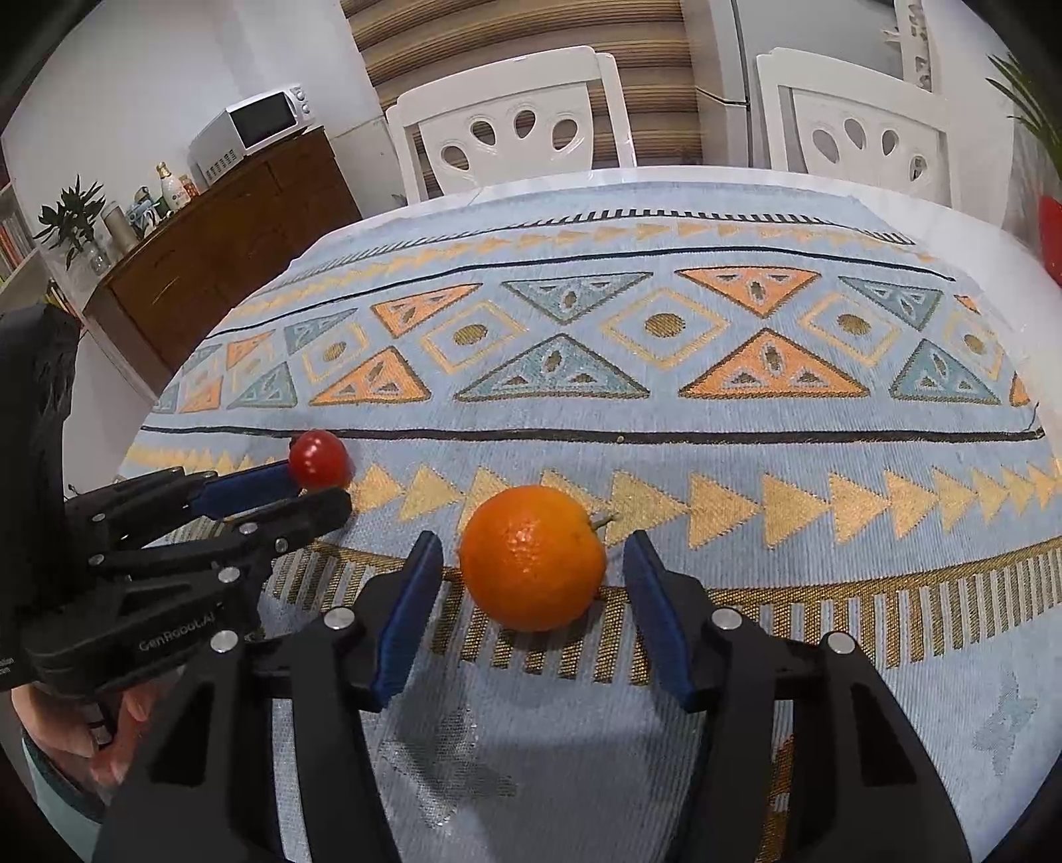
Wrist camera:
(1) Could you tell me whether the orange at (531, 555) would fit into a gap 2 centimeters wide?
Solution: No
(2) Taking depth into account, what's the distance between the tomato at (320, 459) and the orange at (531, 555) (cm)?
Solution: 11 centimeters
(3) Which is farther from the spot the photo was taken from, the wooden sideboard at (219, 245) or the tomato at (320, 459)?
Solution: The wooden sideboard
